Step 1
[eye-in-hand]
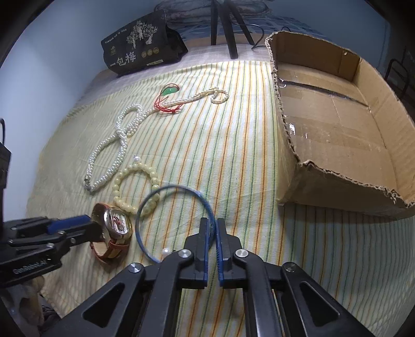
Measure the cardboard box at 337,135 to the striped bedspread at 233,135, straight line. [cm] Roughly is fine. 11 centimetres
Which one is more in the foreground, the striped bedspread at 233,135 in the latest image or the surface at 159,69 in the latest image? The striped bedspread at 233,135 in the latest image
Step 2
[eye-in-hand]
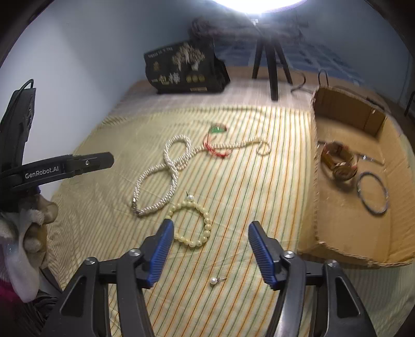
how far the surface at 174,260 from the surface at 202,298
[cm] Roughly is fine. 6 centimetres
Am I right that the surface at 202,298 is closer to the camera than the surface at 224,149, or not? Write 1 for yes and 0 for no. 1
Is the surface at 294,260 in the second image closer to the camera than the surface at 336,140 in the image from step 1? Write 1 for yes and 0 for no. 1
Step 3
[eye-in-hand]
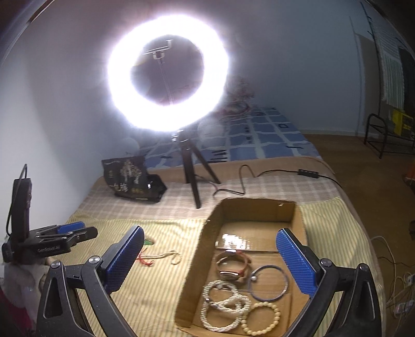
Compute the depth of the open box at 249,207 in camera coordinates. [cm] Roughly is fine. 32 centimetres
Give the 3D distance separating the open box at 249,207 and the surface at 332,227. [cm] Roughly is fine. 20 centimetres
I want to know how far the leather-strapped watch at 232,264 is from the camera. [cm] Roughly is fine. 26 centimetres
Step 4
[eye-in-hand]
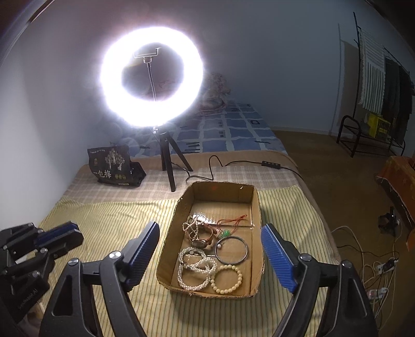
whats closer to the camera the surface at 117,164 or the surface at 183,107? The surface at 183,107
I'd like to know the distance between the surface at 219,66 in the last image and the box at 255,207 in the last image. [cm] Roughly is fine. 147 centimetres
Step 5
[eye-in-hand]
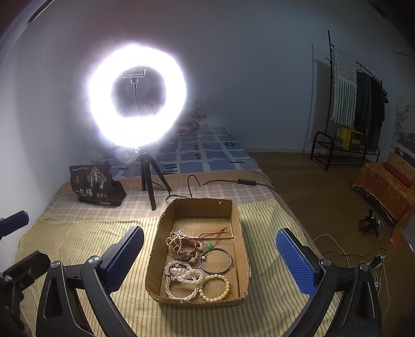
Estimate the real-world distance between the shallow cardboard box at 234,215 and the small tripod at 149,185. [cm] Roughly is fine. 27 centimetres
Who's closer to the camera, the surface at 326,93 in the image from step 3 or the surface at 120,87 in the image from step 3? The surface at 120,87 in the image from step 3
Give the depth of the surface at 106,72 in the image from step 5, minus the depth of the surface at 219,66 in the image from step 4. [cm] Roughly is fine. -98 centimetres
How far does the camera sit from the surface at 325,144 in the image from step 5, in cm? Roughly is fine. 149 centimetres
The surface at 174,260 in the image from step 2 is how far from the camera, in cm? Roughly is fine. 17 centimetres
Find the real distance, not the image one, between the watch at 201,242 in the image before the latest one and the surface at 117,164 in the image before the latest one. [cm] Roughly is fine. 38 centimetres
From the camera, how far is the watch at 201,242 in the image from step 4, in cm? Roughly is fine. 31 centimetres
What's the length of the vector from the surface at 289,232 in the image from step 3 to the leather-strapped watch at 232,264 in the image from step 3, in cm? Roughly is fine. 20 centimetres
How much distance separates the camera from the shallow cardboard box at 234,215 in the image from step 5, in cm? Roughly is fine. 38 centimetres
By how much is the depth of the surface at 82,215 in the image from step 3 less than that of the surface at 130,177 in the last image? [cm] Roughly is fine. 19 centimetres
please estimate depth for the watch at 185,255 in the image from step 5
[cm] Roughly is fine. 30 centimetres
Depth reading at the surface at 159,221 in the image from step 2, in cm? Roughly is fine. 20 centimetres
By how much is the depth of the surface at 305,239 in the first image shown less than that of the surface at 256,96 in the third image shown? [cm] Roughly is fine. 124 centimetres
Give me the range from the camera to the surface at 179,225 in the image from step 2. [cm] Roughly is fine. 19 centimetres
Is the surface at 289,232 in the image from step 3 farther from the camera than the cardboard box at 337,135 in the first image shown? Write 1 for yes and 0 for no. 0
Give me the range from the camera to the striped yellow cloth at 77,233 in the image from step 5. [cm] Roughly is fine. 34 centimetres
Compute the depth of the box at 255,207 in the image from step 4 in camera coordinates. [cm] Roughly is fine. 35 centimetres
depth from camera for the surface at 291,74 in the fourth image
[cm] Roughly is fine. 122 centimetres
